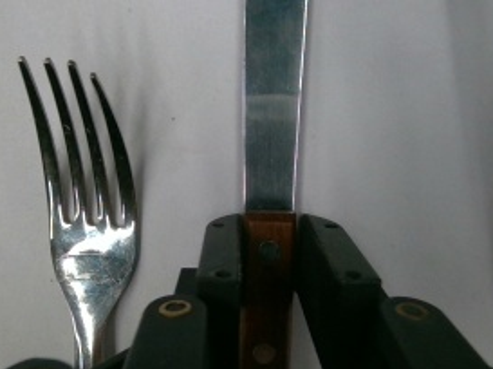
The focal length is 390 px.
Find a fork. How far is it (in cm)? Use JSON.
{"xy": [94, 230], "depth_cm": 10.6}
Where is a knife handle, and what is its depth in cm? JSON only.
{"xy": [269, 227], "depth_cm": 8.4}
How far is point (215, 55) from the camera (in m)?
0.097
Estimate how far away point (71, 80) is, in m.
0.093
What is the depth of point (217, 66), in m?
0.098
